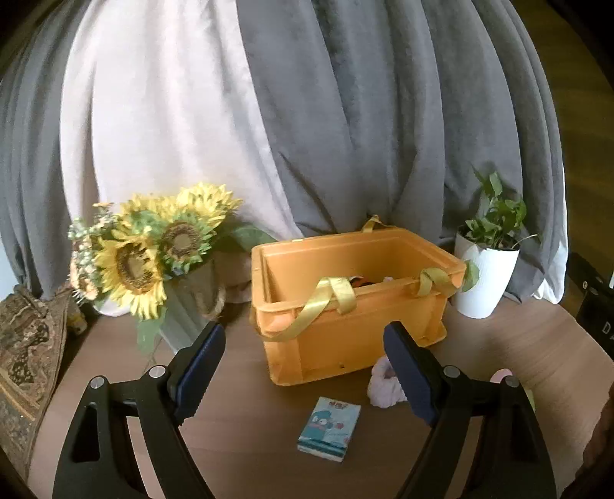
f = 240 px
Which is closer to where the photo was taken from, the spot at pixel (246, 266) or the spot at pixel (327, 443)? The spot at pixel (327, 443)
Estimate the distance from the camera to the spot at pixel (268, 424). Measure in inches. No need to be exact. 9 inches
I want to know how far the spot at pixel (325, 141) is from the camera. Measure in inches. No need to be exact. 14 inches
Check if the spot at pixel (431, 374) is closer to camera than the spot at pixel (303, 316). Yes
